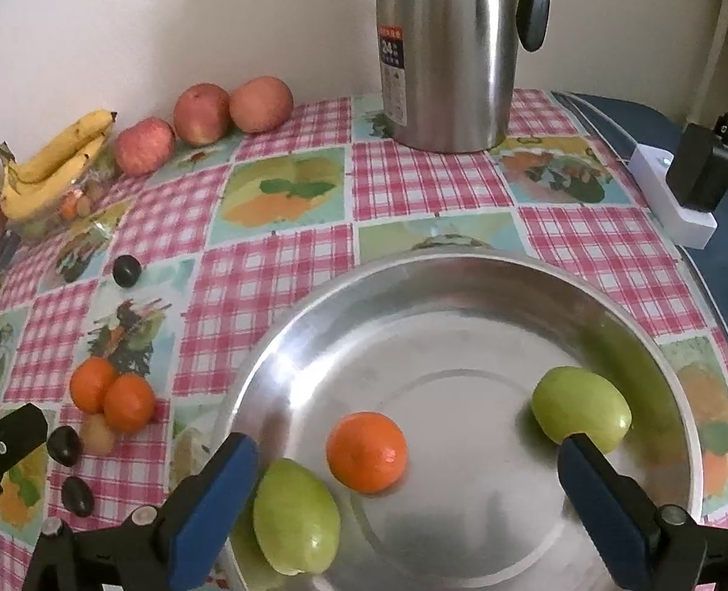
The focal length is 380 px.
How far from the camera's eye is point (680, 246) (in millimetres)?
227

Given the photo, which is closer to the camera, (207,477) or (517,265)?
(207,477)

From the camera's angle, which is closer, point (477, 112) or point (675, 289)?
point (675, 289)

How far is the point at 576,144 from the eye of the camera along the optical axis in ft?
1.039

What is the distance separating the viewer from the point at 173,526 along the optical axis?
6.3 centimetres

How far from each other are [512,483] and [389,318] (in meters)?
0.112

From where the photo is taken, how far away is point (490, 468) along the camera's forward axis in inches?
6.32

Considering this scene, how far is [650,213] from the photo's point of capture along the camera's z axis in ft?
0.821

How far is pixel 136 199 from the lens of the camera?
1.171ft

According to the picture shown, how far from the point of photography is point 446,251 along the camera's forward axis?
0.664 feet

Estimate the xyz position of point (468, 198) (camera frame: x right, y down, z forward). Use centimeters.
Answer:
(7.9, -7.7, 27.4)

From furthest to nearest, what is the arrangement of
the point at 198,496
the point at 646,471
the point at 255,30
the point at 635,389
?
1. the point at 255,30
2. the point at 635,389
3. the point at 646,471
4. the point at 198,496

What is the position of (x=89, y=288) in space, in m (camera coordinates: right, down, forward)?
(-0.264, -0.014, 0.287)

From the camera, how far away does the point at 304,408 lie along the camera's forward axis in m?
0.189

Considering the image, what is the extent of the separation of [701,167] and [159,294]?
1.408 feet

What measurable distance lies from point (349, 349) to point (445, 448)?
7.5 cm

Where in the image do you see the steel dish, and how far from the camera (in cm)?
[469,291], 20.6 cm

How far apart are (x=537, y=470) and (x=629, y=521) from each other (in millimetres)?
110
